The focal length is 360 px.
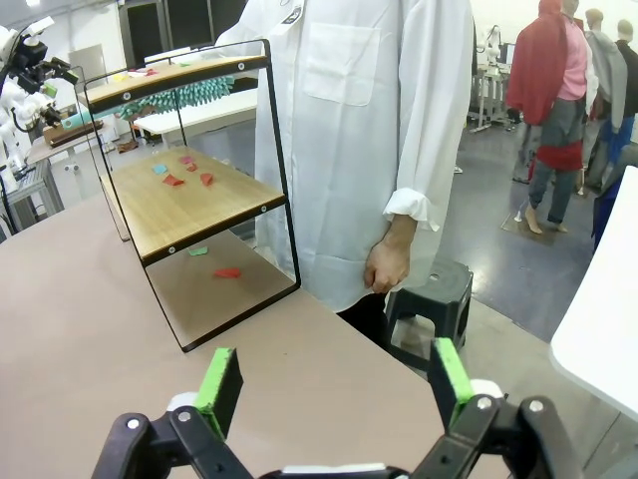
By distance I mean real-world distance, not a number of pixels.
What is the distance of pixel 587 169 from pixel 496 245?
165.3 cm

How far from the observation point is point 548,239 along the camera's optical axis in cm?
200.7

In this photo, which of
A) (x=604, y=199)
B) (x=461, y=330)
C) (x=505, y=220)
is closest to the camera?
(x=461, y=330)

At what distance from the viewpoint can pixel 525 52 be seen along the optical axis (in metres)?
1.593

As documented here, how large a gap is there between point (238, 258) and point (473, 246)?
175.1 centimetres

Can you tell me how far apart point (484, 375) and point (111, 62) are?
20.821ft

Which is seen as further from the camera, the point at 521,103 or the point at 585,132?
the point at 585,132

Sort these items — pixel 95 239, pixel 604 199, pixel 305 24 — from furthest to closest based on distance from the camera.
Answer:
1. pixel 604 199
2. pixel 95 239
3. pixel 305 24

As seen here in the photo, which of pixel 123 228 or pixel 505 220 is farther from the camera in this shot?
pixel 505 220

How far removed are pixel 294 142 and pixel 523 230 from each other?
2.069 meters

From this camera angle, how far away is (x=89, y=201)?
0.954 metres

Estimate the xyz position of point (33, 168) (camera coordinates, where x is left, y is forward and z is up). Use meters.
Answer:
(2.102, 1.997, 0.581)

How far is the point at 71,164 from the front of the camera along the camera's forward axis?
1946mm

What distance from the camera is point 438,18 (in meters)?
0.433

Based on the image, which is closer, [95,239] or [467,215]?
[95,239]

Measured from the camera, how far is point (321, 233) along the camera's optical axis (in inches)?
25.56

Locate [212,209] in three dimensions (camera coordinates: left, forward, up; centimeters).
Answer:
(13.9, 45.3, 5.0)

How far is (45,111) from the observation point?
5.403 ft

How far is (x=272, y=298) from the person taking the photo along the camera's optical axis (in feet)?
1.771

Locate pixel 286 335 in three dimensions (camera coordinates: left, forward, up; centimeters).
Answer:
(4.5, 48.3, -12.2)

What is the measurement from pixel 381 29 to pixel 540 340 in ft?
4.871

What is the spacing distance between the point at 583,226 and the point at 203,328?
2652 millimetres

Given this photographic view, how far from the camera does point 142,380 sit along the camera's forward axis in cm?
42.2
